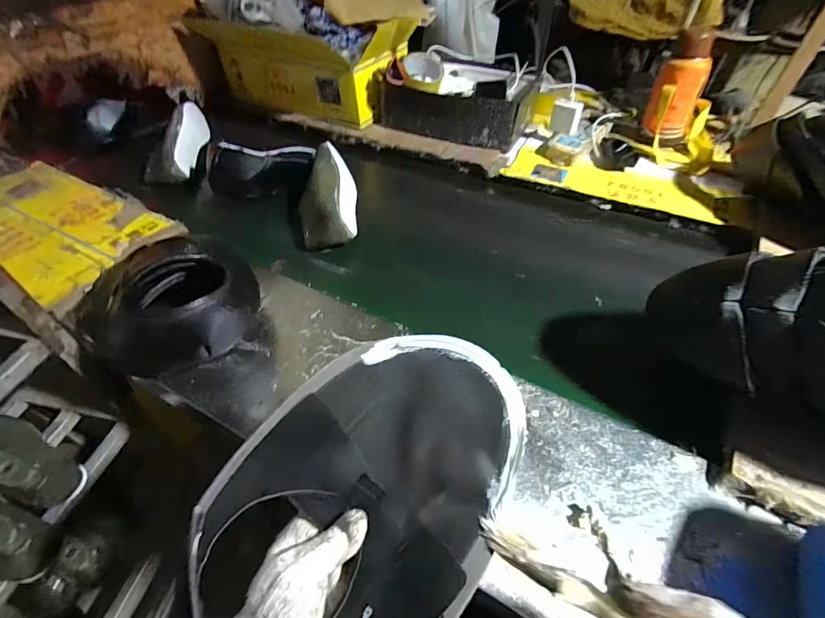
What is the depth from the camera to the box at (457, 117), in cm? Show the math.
Opposite edges: (380, 104), (514, 127)
Actual size across the line of sight ≈ 31.0 cm
Size in the image = √((514 - 380)² + (127 - 104)²) = 136 px
Focal length ≈ 390 px
Distance = focal length · actual size / size in the image = 390 · 31.0 / 136 = 88.9 cm
